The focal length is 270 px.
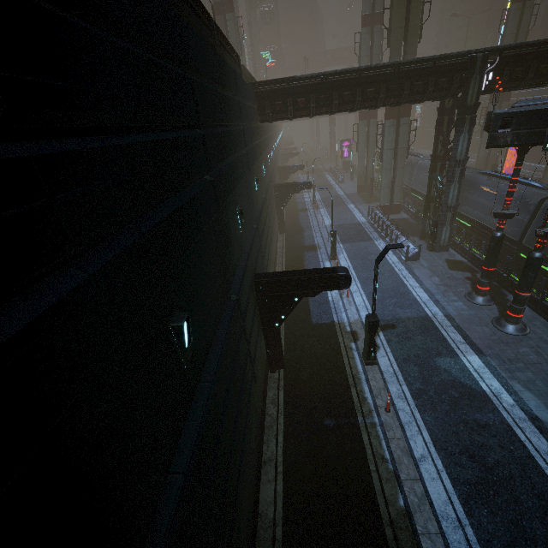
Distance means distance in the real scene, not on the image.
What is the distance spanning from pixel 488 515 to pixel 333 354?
6957 mm

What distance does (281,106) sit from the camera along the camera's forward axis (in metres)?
16.4

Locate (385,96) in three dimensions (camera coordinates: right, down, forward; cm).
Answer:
(658, -1047, 1614)

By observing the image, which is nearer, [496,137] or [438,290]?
[496,137]

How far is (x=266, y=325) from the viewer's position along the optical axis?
11.2 meters

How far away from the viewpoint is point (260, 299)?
34.7 ft

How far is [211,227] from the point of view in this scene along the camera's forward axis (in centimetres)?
635

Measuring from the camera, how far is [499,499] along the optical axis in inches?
304

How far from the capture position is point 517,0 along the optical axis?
28594mm

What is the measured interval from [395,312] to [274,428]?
360 inches

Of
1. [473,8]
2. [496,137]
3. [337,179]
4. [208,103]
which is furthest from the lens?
[473,8]

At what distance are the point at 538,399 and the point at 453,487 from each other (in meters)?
5.15

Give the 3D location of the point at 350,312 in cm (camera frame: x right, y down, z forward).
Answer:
(439, 223, 1571)

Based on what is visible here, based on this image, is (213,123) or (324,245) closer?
(213,123)

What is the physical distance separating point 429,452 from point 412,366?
364cm

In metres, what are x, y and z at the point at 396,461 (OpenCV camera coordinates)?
(3.95, 6.04, 8.81)

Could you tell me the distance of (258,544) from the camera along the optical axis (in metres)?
7.49

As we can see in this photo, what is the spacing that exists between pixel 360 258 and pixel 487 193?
32.3 feet

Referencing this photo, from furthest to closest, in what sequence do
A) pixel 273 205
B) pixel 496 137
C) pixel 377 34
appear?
pixel 377 34, pixel 273 205, pixel 496 137

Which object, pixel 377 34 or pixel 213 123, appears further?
pixel 377 34

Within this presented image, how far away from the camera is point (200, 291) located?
5352mm

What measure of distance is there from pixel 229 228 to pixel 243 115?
6005 millimetres

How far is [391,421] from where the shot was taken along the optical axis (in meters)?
9.97
